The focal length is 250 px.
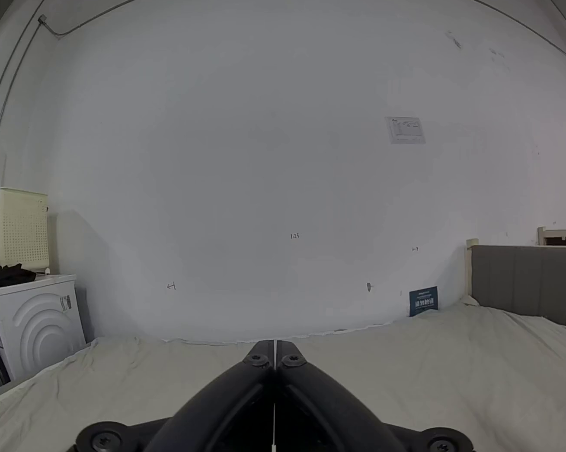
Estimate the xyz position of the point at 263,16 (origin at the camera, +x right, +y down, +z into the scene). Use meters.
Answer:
(-0.120, -1.359, 1.215)

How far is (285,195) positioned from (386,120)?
27.35 inches

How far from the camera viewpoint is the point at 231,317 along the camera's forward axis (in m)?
1.116

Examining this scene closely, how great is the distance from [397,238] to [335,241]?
319 mm

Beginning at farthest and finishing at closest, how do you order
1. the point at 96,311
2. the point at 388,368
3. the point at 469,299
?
the point at 96,311, the point at 469,299, the point at 388,368

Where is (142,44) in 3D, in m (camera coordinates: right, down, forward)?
(-0.956, -1.261, 1.207)

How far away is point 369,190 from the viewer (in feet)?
3.789

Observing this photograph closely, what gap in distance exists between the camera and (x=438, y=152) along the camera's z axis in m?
1.169

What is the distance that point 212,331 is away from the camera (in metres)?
1.111

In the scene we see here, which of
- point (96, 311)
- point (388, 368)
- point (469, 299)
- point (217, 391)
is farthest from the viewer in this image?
point (96, 311)

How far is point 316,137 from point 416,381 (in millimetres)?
1101

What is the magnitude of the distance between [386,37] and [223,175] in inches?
54.31

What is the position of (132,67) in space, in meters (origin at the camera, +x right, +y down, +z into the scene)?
(-0.972, -1.054, 1.198)

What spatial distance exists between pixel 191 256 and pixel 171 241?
128 millimetres

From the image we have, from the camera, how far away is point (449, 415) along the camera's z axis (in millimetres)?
359

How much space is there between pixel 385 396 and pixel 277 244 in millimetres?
785

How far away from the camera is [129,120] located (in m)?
1.179

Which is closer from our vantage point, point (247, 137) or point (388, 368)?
point (388, 368)

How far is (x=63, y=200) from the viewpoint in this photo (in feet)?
3.825

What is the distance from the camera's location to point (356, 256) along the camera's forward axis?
44.73 inches

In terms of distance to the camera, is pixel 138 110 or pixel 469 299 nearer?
pixel 469 299

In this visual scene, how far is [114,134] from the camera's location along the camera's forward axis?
1.176 meters

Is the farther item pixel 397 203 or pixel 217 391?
pixel 397 203
